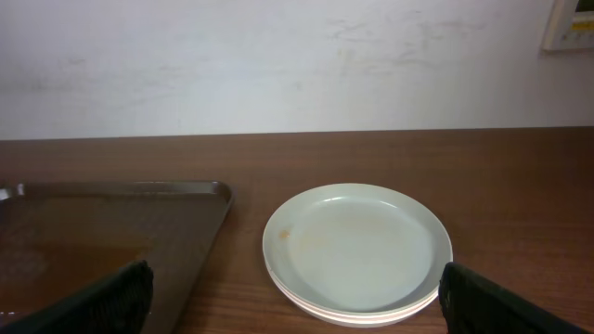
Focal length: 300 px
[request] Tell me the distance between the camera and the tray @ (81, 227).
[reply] 40.3 cm.
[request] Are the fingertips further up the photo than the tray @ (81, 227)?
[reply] No.
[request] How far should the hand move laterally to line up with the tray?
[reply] Left by 29.0 cm.
